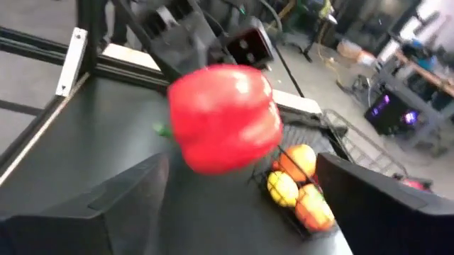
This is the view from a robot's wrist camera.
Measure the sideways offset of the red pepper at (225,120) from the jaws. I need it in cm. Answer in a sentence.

Lining my fingers up with the red pepper at (225,120) takes a sideways move of 1.0cm left.

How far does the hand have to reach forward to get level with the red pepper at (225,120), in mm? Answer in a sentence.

For the fingertips to be even with the red pepper at (225,120), the arm must advance 42mm.

